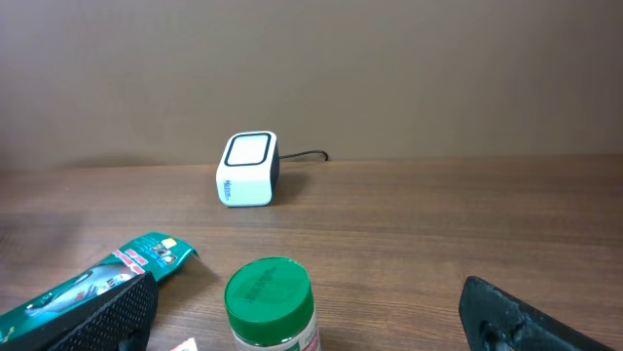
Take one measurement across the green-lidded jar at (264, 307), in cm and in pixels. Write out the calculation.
True span ≈ 6.2 cm
Endpoints: (227, 313), (314, 301)
Apparent span = sqrt((314 - 227)^2 + (313 - 301)^2) = 88 px
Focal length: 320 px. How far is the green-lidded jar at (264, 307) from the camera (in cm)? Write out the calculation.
Distance from the camera = focal length * true span / apparent span = 320 * 6.2 / 88 = 22.5 cm
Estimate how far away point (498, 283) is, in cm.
31.8
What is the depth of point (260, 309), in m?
0.217
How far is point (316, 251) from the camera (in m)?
0.397
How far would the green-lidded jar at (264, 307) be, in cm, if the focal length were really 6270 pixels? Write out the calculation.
Distance from the camera = focal length * true span / apparent span = 6270 * 6.2 / 88 = 441.8 cm
